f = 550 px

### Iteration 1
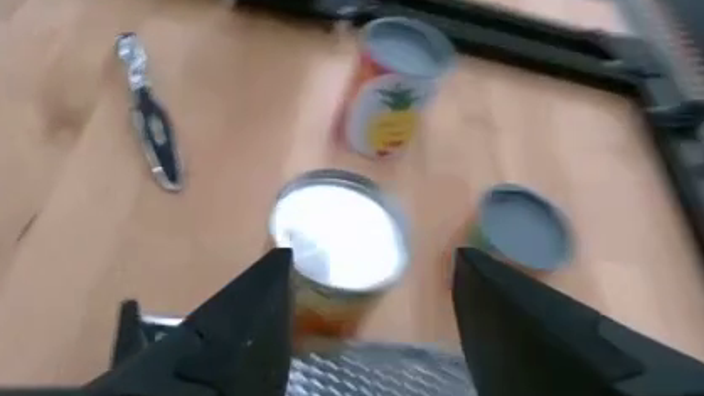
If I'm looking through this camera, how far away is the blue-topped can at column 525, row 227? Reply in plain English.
I'd estimate 0.34 m.
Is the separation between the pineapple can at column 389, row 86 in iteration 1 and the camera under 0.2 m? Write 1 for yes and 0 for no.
0
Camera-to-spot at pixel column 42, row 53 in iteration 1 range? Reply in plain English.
That's 0.40 m.

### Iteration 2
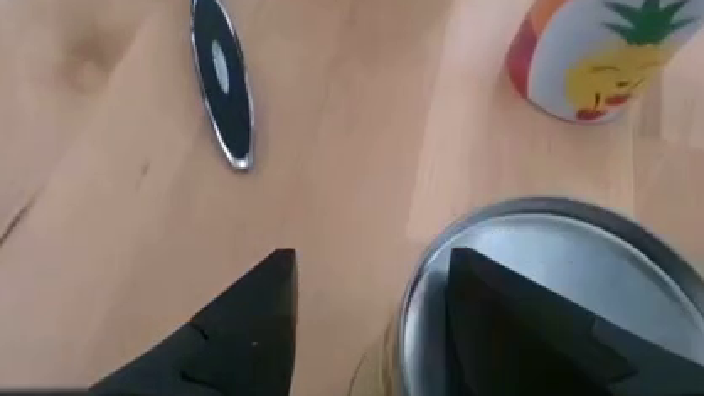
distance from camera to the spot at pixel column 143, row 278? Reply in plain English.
Estimated at 0.20 m.
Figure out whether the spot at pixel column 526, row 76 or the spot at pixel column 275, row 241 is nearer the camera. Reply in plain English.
That would be the spot at pixel column 275, row 241.
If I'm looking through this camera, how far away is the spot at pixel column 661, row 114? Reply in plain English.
It's 0.26 m away.
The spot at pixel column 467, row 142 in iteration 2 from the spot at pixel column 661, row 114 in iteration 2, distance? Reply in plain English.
Looks like 0.10 m.
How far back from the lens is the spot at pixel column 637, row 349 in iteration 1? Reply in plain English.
It's about 0.07 m away.
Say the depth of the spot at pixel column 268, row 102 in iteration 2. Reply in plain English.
0.24 m.
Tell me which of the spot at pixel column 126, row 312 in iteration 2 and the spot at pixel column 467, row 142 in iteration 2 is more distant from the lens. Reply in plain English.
The more distant is the spot at pixel column 467, row 142 in iteration 2.
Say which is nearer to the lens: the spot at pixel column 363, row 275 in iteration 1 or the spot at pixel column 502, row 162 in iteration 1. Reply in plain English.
Closer: the spot at pixel column 363, row 275 in iteration 1
